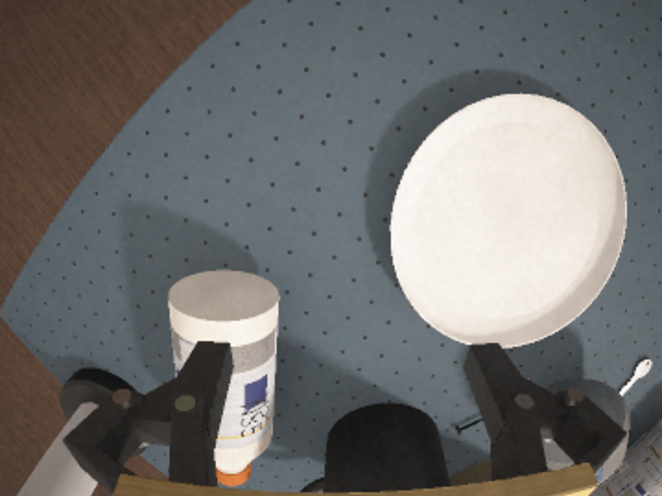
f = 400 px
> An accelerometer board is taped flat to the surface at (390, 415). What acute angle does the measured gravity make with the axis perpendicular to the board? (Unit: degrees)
90
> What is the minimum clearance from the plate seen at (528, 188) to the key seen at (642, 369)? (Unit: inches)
4
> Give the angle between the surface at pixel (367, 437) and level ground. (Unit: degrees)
90
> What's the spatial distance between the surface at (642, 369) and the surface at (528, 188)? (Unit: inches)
8
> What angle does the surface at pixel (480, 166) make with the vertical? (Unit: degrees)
90
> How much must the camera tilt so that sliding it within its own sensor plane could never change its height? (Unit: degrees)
20
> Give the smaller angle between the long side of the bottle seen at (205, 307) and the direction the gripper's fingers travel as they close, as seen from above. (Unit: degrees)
86
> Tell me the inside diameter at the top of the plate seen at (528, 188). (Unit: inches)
6
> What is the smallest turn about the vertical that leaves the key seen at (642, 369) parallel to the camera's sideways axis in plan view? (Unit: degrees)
51
